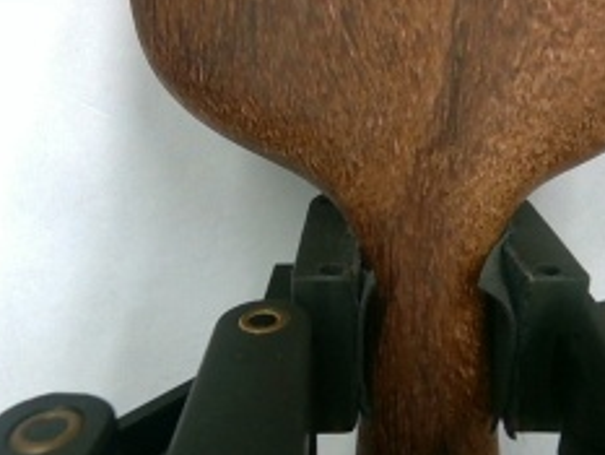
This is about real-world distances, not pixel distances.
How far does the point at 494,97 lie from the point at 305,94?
0.081 feet

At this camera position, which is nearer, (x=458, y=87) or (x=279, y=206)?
(x=458, y=87)

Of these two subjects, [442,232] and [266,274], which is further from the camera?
[266,274]

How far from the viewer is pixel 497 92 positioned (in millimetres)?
71

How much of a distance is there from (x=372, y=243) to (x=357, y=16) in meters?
0.030

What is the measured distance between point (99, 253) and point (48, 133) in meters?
0.026

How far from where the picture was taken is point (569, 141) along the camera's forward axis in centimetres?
7.2

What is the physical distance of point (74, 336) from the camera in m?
0.119

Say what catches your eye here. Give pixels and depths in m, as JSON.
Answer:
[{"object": "hairbrush", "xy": [429, 63], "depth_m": 0.072}]

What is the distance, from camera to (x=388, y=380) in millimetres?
77

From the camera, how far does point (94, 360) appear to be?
0.387ft

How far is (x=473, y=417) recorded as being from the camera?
74 mm

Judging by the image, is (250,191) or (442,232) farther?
(250,191)

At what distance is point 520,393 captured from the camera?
0.071 meters

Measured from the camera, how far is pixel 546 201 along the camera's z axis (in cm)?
10.6

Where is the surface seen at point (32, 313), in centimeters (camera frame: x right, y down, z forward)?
(-5.4, 1.7, 12.0)

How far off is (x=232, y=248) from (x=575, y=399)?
0.071 meters

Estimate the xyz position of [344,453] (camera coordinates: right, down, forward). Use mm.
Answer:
(8, 42, 103)
